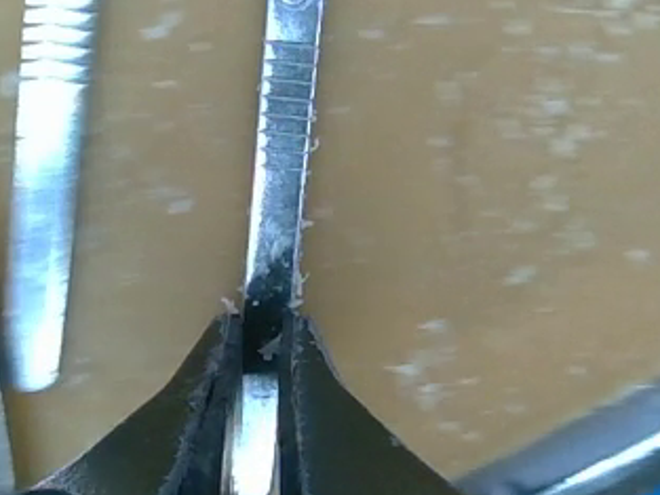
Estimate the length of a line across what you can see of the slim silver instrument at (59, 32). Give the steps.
True size ≈ 1.3 cm
Endpoints: (22, 28), (95, 36)
Size in pixels = √((95 − 22)² + (36 − 28)²) = 73 px
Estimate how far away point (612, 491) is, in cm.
15.7
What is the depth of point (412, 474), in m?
0.08
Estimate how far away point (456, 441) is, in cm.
16.0
